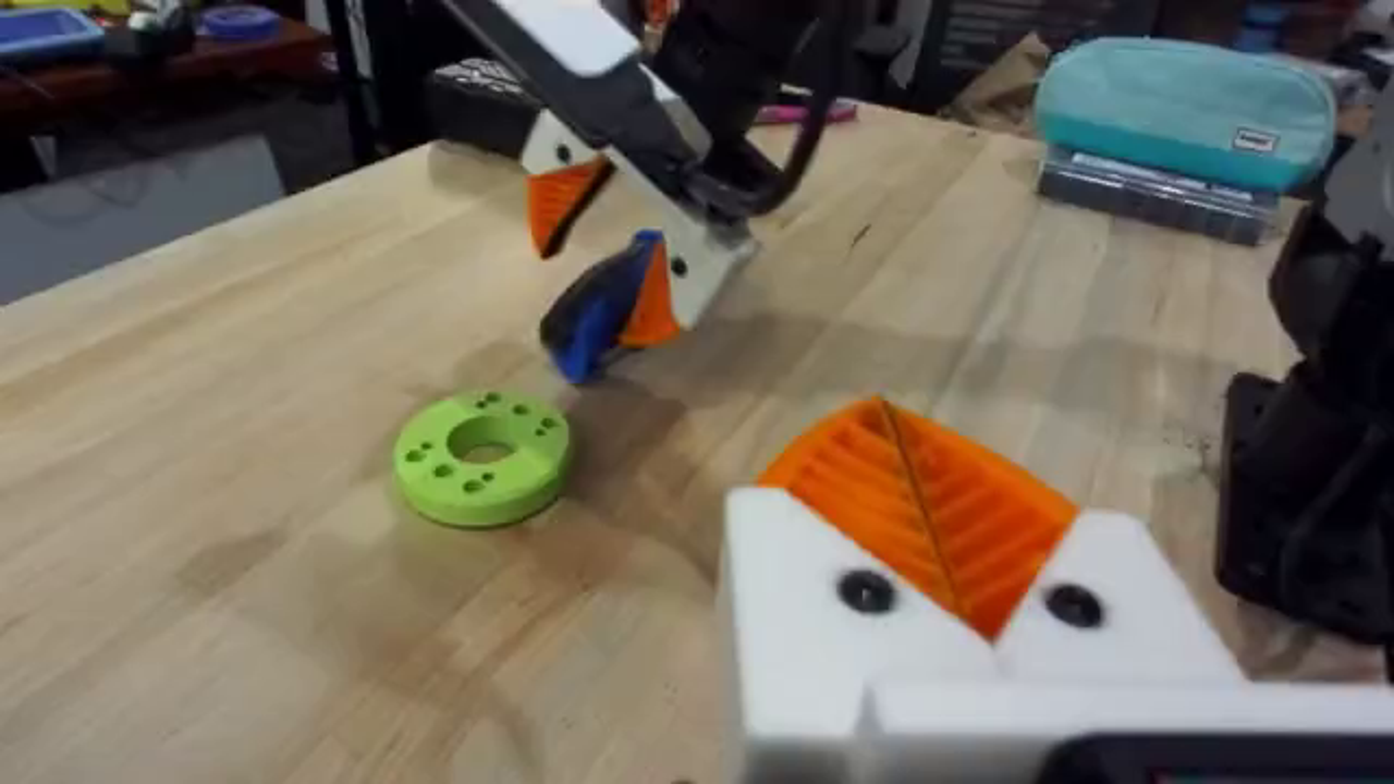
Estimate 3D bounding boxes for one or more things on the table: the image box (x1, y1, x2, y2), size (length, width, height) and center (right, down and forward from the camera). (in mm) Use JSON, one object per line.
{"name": "green round disc", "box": [394, 392, 571, 527], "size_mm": [85, 80, 21], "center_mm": [-108, 37, 403]}

